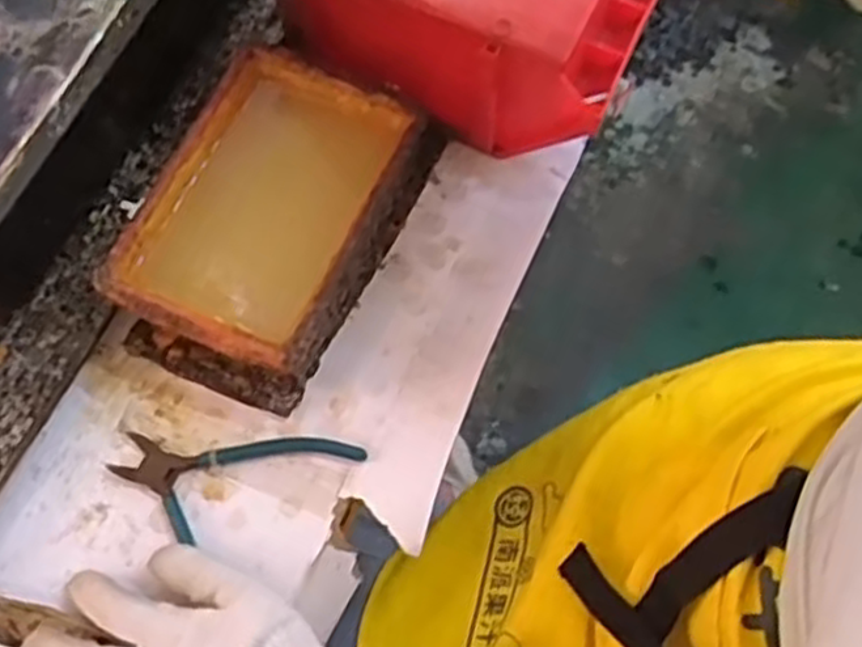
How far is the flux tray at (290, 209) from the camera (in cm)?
56.0
